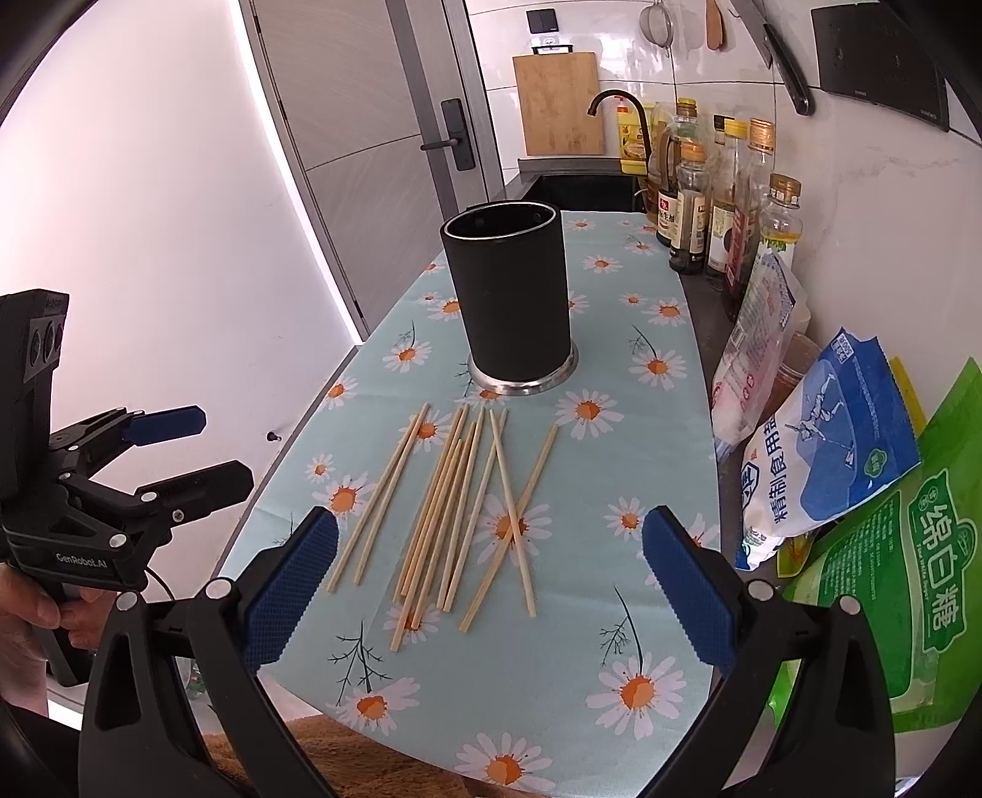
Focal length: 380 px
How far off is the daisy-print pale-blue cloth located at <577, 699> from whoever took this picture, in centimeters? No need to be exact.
about 18 centimeters
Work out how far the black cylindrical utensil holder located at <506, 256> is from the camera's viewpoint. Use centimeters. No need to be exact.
about 28 centimeters
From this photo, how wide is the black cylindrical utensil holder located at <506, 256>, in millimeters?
about 98 millimeters
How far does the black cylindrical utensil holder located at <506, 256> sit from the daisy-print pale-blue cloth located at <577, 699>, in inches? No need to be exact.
about 13 inches
